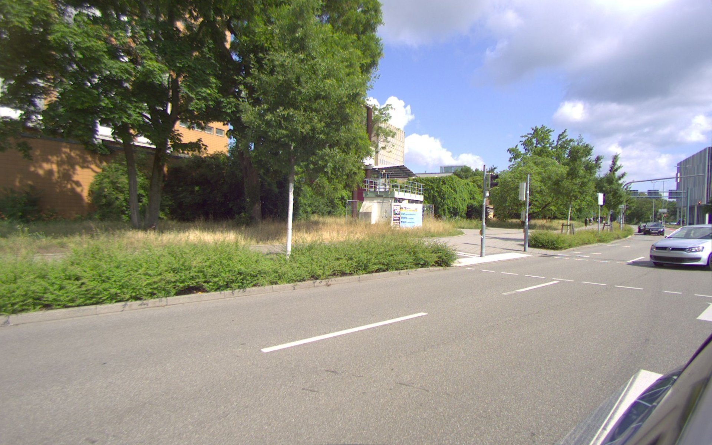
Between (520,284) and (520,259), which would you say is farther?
(520,259)

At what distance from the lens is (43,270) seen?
226 inches

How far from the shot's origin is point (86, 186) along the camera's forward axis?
21759mm

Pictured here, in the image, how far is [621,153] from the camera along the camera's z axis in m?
29.6

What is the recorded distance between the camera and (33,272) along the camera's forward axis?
5785 mm

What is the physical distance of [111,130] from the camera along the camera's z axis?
12.3 m

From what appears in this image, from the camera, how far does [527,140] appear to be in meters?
57.0

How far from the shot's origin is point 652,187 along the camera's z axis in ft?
240

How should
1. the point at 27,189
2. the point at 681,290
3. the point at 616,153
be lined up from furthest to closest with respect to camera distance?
the point at 616,153
the point at 27,189
the point at 681,290

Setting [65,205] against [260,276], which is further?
[65,205]

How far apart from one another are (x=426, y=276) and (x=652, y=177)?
37.8 meters

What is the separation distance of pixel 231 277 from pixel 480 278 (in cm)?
606

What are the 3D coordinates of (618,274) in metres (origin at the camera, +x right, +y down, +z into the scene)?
(7.39, 1.50, 10.17)

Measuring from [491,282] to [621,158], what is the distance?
28354 millimetres

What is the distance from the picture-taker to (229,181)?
2318cm

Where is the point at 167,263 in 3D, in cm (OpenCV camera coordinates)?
(-343, 81, 686)

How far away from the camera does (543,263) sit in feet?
41.5

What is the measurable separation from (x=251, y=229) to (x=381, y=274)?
32.0 ft

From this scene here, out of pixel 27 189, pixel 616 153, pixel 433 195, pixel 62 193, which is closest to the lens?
pixel 27 189

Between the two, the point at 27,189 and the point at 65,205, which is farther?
the point at 65,205

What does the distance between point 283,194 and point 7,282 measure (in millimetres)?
20452

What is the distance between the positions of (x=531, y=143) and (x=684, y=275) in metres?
52.7

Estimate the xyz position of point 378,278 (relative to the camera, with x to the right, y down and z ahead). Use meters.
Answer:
(0.69, 1.46, 9.27)
